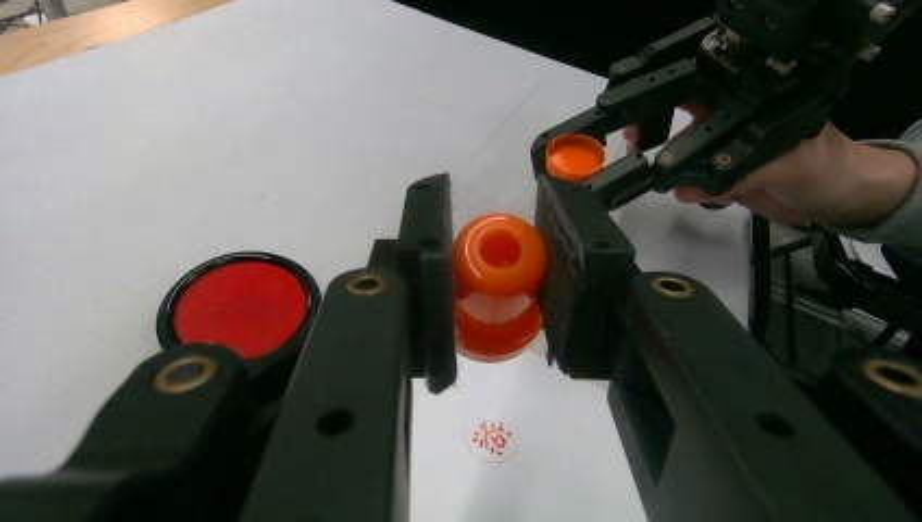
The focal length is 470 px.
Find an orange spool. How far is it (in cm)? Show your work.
Pixel: (501, 255)
Edges: (500, 214), (500, 359)
Size in pixels = 359 - 214 = 145 px
True size: about 3.2 cm
Distance from the camera = focal length * true size / size in pixels = 470 * 3.2 / 145 = 10.4 cm
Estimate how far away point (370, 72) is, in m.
0.398
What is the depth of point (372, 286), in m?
0.077
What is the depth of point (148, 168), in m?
0.277
